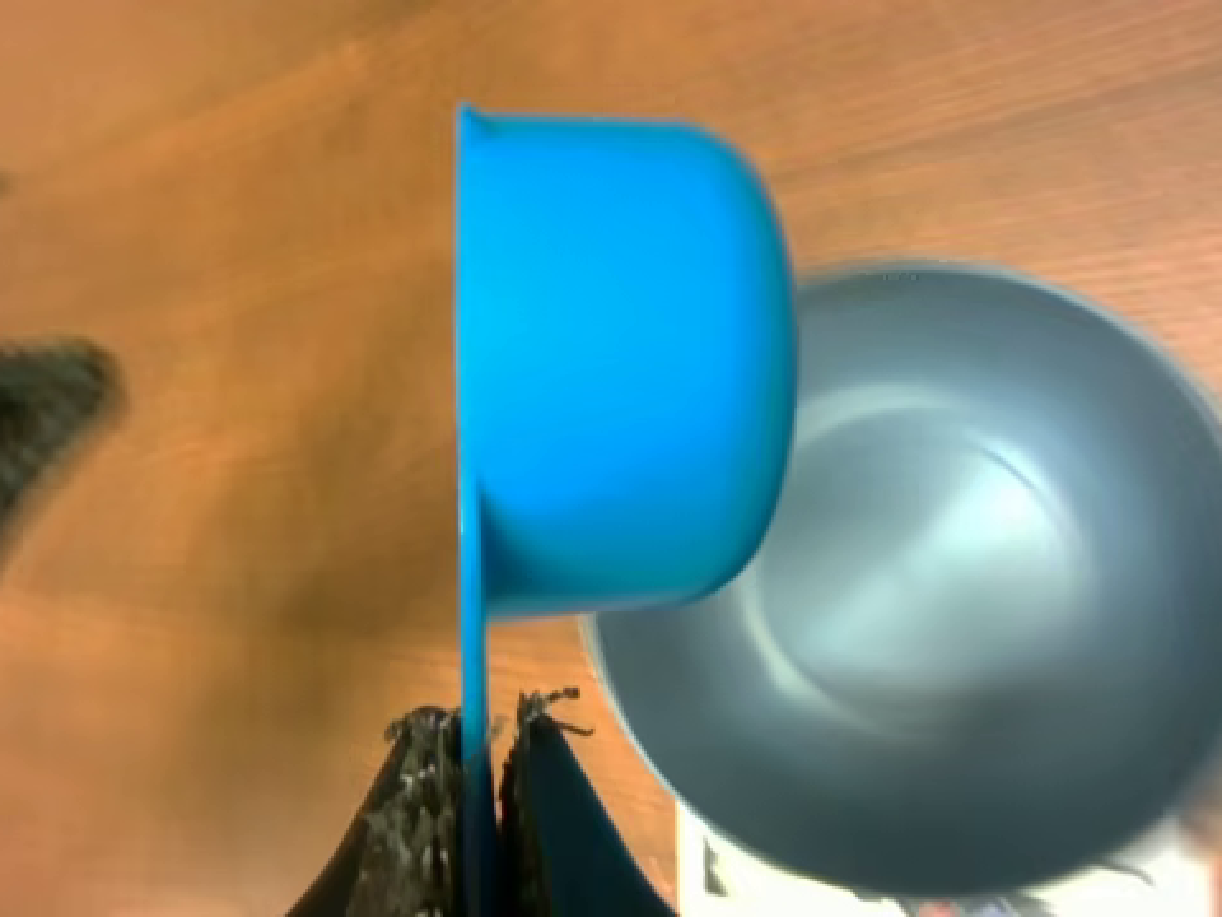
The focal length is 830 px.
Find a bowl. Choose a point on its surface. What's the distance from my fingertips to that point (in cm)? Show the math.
Where the fingertips would meet: pixel (502, 758), depth ≈ 9.5 cm
Bowl: pixel (950, 696), depth ≈ 25.7 cm
Forward = object depth − fingertip depth = 25.7 − 9.5 = 16.2 cm
Right of the fingertips ≈ 14.0 cm
Down from the fingertips ≈ 4.1 cm
Straight-line distance = √(forward² + right² + down²) = √(16.2² + 14.0² + 4.1²) = 21.8 cm
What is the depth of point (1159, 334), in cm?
26.9
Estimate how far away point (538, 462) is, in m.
0.094
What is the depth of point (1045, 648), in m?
0.246
